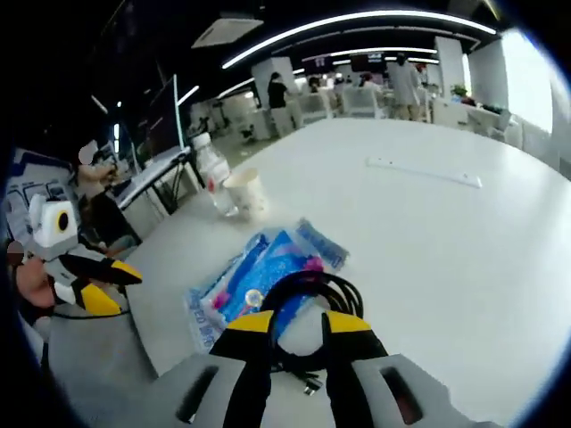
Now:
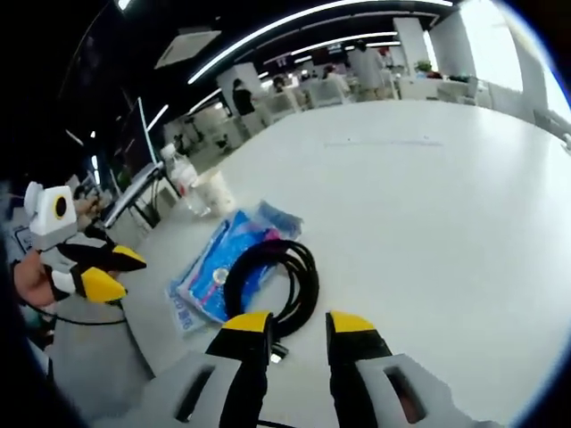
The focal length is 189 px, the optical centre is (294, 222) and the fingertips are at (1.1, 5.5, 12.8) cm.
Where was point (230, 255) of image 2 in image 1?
[266, 277]
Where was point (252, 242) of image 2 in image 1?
[292, 268]
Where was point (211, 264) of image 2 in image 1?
[243, 283]
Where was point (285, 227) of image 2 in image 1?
[329, 256]
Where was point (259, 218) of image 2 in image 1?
[301, 240]
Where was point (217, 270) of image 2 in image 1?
[250, 291]
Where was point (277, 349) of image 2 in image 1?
[313, 383]
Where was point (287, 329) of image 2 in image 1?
[321, 363]
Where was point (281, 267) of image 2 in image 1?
[321, 298]
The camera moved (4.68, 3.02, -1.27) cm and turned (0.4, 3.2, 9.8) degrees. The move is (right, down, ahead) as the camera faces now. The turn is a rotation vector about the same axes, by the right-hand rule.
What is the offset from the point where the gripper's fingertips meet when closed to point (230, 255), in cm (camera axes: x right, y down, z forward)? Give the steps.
Same point in image 1: (266, 277)
Lens distortion: too large to triangulate
Depth ≈ 22.2 cm
Right of the camera ≈ -7.9 cm
Down from the camera ≈ 4.1 cm
Offset = (right, down, depth) − fingertips = (-7.9, 4.1, 22.2) − (1.1, 5.5, 12.8) = (-9.0, -1.4, 9.4) cm
Between the fingers? no
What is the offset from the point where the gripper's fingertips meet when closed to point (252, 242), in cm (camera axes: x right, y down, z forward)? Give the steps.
Same point in image 1: (292, 268)
Lens distortion: small
Without the rotation = (292, 268) rotated by (-0.4, -3.2, -9.8) degrees = (289, 270)
Disparity in x = 289 − 252 = 37 px
Pixels from centre = 289 − 294 = -5 px
Depth = (focal length × move right − pixels from centre × move ahead) / disparity = (189 × 4.68 − (-5) × (-1.27)) / 37 = (884.52 − 6.35) / 37 = 878.17 / 37 = 23.7 cm
Right of the camera ≈ -5.4 cm
Down from the camera ≈ 2.7 cm
Offset = (right, down, depth) − fingertips = (-5.4, 2.7, 23.7) − (1.1, 5.5, 12.8) = (-6.5, -2.8, 10.9) cm
Between the fingers? no
